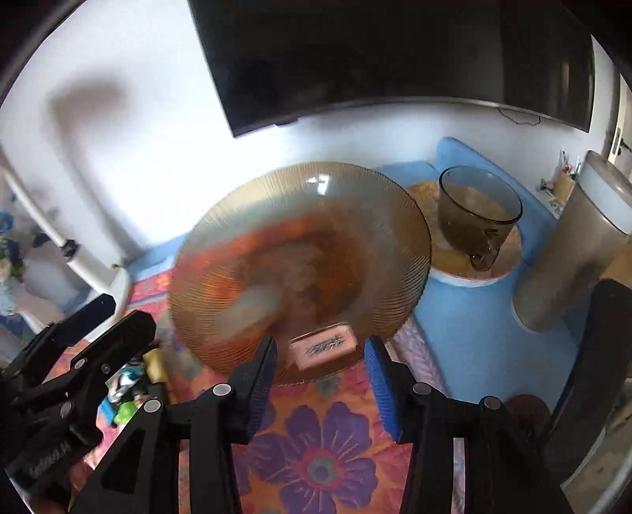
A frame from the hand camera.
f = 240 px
Quick one: the round plate seen at x=466, y=279 nearer the lens than the flowered cloth seen at x=320, y=455? Return a boolean. False
Judging from the image, how far is pixel x=287, y=487 from the round plate seen at x=466, y=279, in metres? Use a full sentence. Measured point to point, pixel x=287, y=487 and the round plate seen at x=466, y=279 are 0.264 m apart.
pixel x=201, y=101 further from lens than pixel x=231, y=349
Return a boolean. True
What distance separates the flowered cloth seen at x=320, y=455 from pixel x=387, y=420, in metres? Use a full sentence. A string stretched from the flowered cloth seen at x=320, y=455 to pixel x=387, y=420 would measure 0.143 m.
